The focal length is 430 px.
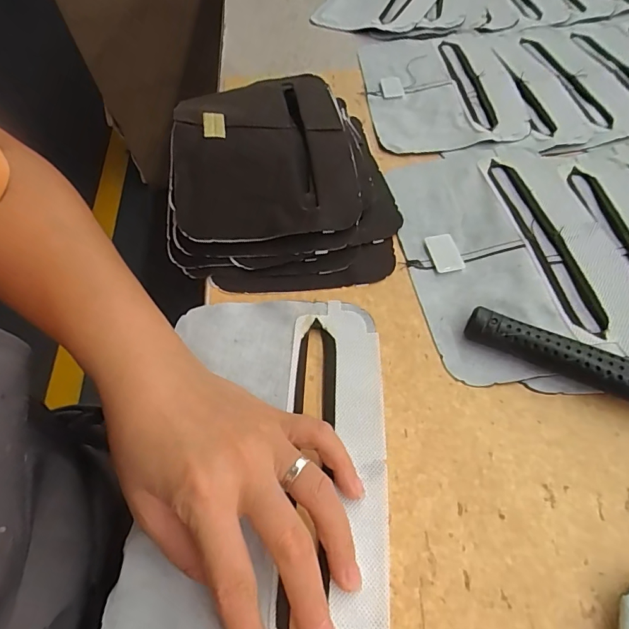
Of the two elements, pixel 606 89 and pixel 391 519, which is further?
pixel 606 89

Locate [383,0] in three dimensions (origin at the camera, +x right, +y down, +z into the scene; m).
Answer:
(0.081, -0.368, 0.510)

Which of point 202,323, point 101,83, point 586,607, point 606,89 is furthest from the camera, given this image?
point 101,83

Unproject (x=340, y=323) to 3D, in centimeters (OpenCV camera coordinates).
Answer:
(1.6, 0.6, 26.7)

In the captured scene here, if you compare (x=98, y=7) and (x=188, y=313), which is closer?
(x=188, y=313)

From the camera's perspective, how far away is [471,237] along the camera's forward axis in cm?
30.2

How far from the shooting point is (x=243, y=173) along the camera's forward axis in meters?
0.31

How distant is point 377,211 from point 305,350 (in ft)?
0.39

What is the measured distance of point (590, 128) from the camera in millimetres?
353

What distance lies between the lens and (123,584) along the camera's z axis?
20.8cm

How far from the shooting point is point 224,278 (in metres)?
0.30

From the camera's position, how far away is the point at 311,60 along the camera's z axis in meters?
0.48

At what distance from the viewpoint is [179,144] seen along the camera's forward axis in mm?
315

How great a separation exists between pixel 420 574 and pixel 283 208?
0.750 ft

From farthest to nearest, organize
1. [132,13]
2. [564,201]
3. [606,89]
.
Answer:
[132,13] → [606,89] → [564,201]

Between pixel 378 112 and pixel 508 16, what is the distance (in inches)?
7.72

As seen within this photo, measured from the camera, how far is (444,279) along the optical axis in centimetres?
28.7

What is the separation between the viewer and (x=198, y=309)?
283 mm

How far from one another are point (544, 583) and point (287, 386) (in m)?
0.15

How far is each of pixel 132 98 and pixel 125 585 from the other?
127.1 cm

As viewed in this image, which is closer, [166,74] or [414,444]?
[414,444]

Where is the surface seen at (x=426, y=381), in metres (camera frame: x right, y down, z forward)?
(0.065, 0.038, 0.250)

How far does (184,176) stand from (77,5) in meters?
1.06
